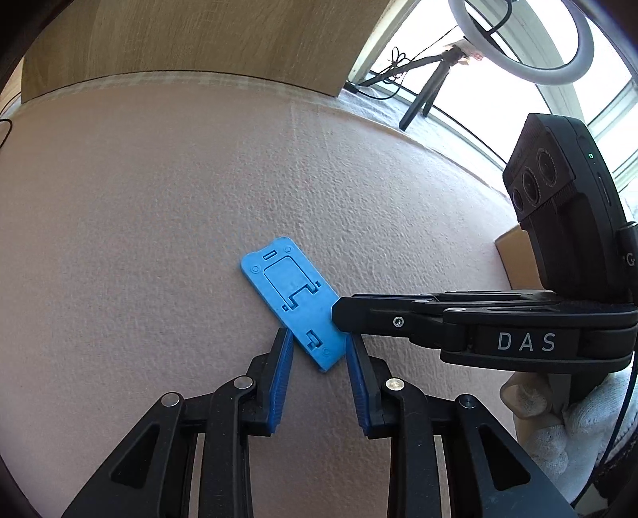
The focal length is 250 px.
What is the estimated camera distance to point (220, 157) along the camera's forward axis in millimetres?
158

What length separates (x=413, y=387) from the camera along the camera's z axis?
73 mm

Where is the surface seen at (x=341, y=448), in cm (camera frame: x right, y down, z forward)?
(1.2, 9.8, 11.1)

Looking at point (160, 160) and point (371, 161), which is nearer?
point (160, 160)

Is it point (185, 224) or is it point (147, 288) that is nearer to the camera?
point (147, 288)

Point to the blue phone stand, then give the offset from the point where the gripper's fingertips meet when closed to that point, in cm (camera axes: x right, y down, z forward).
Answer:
(293, 305), offset (-1.4, -1.7, 0.1)

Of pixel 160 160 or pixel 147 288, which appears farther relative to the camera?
pixel 160 160

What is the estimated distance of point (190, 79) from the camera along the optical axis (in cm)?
18.9

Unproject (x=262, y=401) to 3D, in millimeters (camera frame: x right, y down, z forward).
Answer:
(-19, 43, 72)

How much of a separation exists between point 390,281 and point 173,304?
142 millimetres

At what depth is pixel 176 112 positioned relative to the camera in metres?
0.160

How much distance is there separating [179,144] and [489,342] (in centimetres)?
21.9

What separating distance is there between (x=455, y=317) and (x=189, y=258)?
0.129 meters

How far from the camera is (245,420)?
0.064 metres

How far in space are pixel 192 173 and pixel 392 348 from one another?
0.179 meters

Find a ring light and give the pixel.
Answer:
[530, 75]

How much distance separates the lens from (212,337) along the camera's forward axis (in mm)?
111

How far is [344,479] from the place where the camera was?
102 mm

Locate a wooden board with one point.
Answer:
(191, 43)

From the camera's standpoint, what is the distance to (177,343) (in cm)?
10.2
